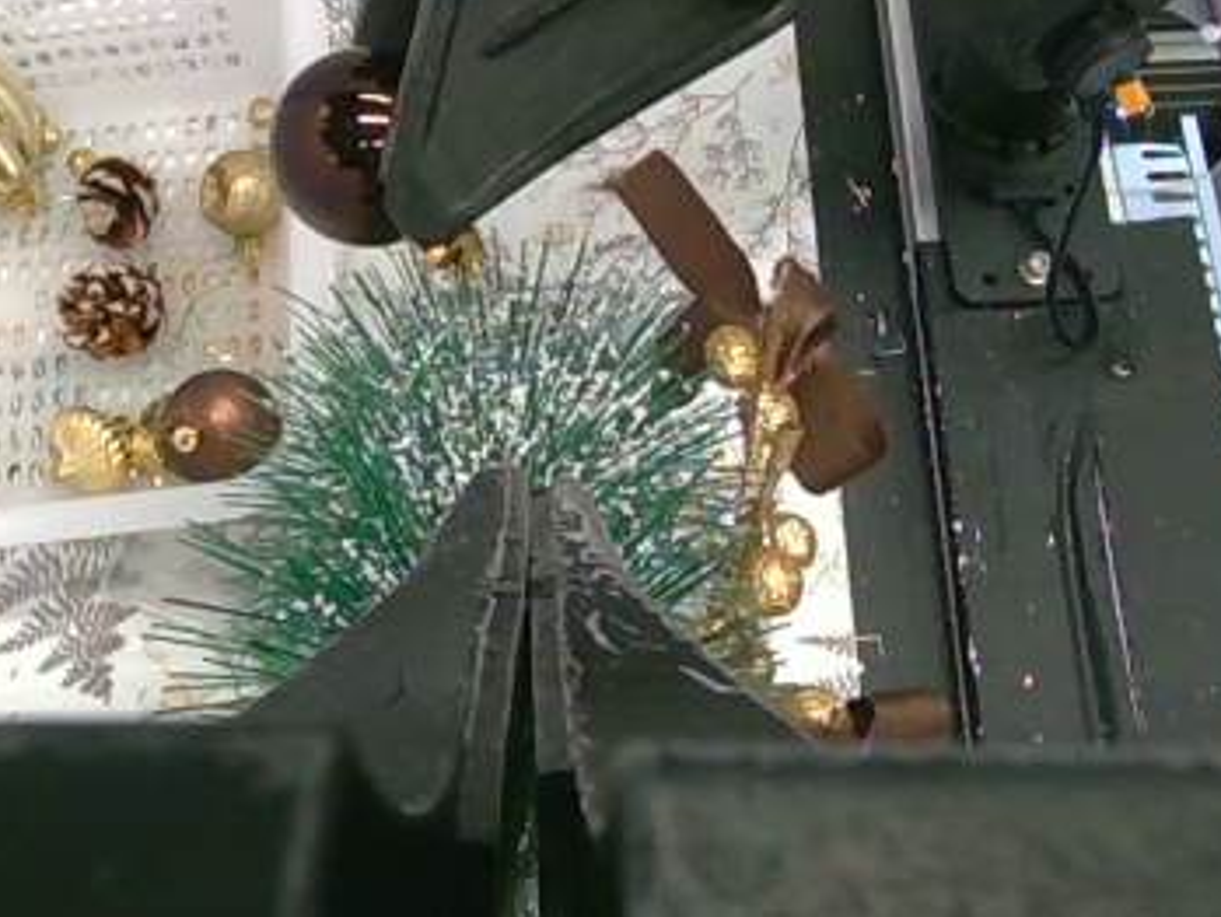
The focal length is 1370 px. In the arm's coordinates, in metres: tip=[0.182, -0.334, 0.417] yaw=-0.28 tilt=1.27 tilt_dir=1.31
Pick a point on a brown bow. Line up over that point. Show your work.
Brown bow: at (844, 439)
Spot straight below the gripper: (611, 797)
Error right in the picture: about 0.061 m
Error up in the picture: about 0.062 m
Picture right, in the arm's axes = (cos(yaw), sin(yaw)) = (cos(-0.28), sin(-0.28)) = (0.961, -0.276)
Picture up, in the arm's axes = (-sin(yaw), cos(yaw)) = (0.276, 0.961)
Move = error right * picture right + error up * picture up = 0.061 * (0.961, -0.276) + 0.062 * (0.276, 0.961) = (0.076, 0.043) m
New position = tip + move = (0.182, -0.334) + (0.076, 0.043) = (0.258, -0.291) m
Distance to move = sqrt(0.076^2 + 0.043^2) = 0.087 m
Lined up before moving (within 0.02 m)? 0.087 >= 0.02, so no
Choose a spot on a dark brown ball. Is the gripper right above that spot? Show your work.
Dark brown ball: at (215, 425)
Spot straight below the gripper: (611, 797)
Error right in the picture: about -0.151 m
Error up in the picture: about 0.134 m
Picture right, in the arm's axes = (cos(yaw), sin(yaw)) = (cos(-0.28), sin(-0.28)) = (0.961, -0.276)
Picture up, in the arm's axes = (-sin(yaw), cos(yaw)) = (0.276, 0.961)
Move = error right * picture right + error up * picture up = -0.151 * (0.961, -0.276) + 0.134 * (0.276, 0.961) = (-0.108, 0.170) m
New position = tip + move = (0.182, -0.334) + (-0.108, 0.170) = (0.074, -0.164) m
Distance to move = sqrt((-0.108)^2 + 0.170^2) = 0.201 m
Lined up (within 0.02 m)? 0.201 >= 0.02, so no
